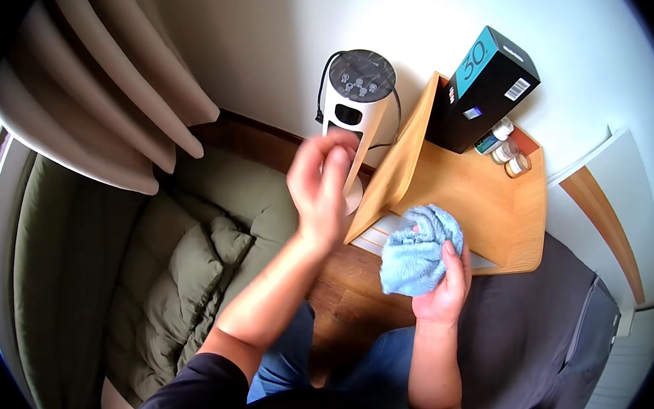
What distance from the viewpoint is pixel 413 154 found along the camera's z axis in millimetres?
318

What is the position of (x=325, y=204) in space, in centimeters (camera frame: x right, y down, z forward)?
(-0.1, 0.0, 24.2)

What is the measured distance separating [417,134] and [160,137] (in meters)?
0.669

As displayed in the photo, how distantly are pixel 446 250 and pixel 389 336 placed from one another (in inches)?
14.84

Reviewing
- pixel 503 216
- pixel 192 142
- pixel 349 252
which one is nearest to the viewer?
pixel 503 216

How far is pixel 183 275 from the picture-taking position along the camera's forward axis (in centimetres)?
57.4

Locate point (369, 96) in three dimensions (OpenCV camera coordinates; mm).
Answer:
(70, -179, 357)

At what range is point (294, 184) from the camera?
25.3 centimetres

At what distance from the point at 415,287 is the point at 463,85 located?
316 mm

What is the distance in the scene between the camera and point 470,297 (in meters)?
0.454

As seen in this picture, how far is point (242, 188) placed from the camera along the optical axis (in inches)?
28.00

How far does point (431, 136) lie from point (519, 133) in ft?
0.764

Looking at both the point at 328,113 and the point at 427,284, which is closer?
the point at 427,284

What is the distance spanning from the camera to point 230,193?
71.0 centimetres

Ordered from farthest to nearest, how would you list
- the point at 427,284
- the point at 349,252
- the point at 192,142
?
the point at 349,252
the point at 192,142
the point at 427,284

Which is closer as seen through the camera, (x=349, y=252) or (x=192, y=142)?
(x=192, y=142)

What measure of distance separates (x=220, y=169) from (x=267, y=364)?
63.7 centimetres

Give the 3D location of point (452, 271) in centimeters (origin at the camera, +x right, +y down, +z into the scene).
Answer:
(14.9, 7.9, 24.2)

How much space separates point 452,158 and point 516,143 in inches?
7.21

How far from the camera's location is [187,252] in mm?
598

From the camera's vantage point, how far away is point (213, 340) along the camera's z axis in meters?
0.269

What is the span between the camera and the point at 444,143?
0.419 m

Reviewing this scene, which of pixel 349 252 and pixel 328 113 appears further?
pixel 349 252
